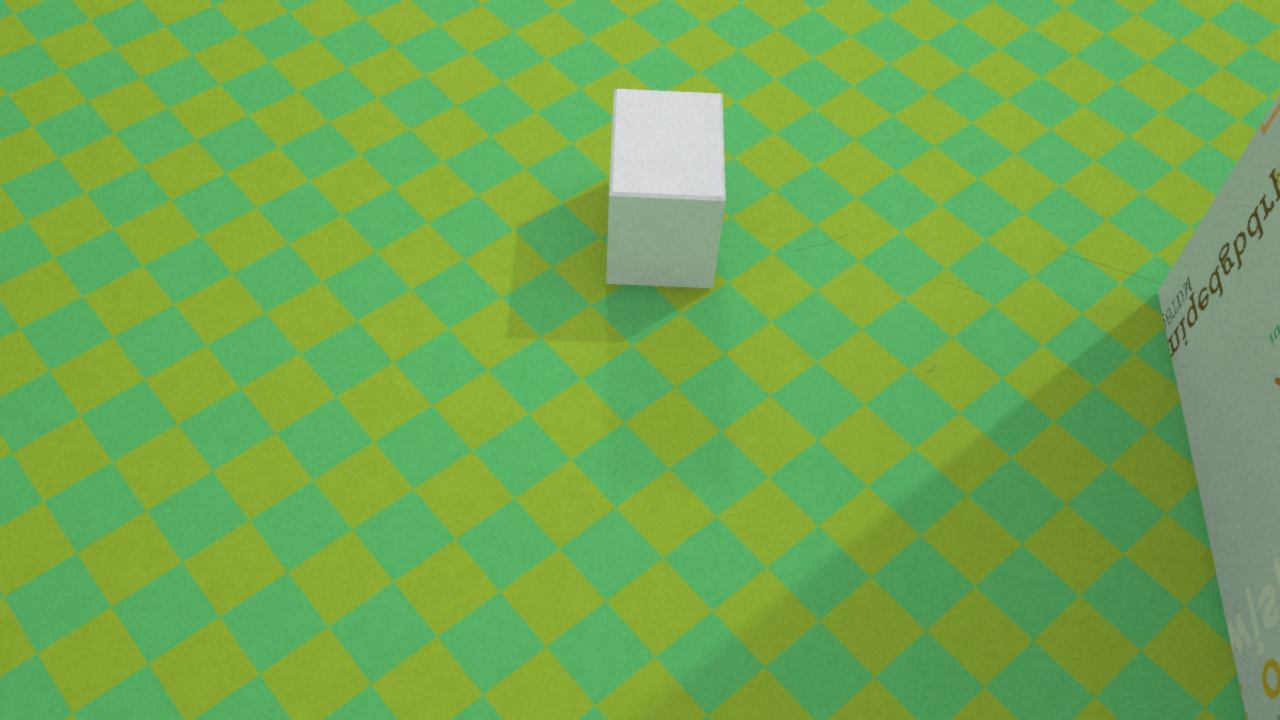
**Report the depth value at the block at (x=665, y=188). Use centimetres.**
34.1

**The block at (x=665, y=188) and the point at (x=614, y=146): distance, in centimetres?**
2.2

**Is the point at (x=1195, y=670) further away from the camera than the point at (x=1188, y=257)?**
no

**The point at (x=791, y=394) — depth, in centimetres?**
35.1

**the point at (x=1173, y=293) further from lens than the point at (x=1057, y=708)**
yes

